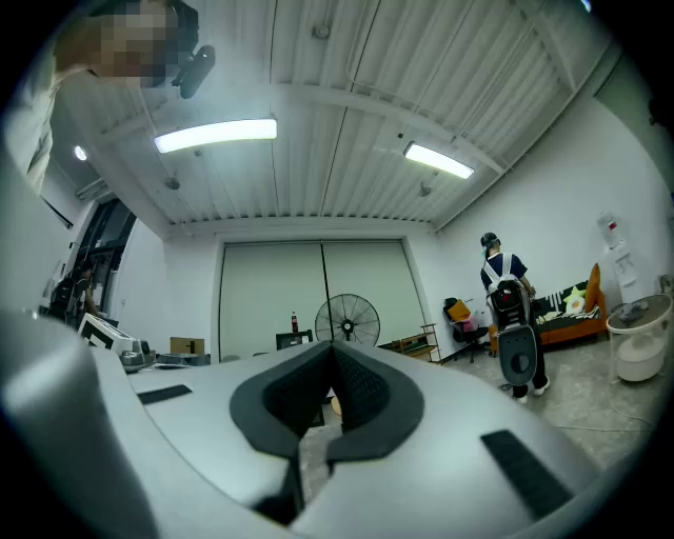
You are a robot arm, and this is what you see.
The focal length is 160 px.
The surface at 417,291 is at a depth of 2.89 m.
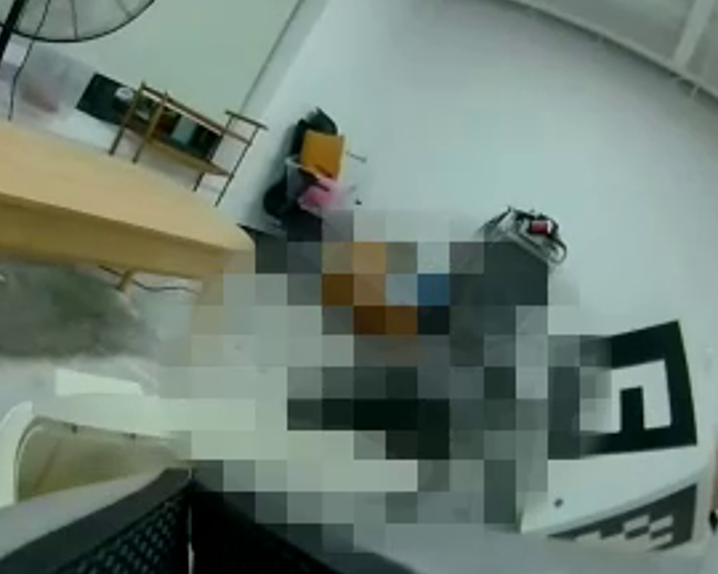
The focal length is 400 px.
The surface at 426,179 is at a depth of 3.17 m.
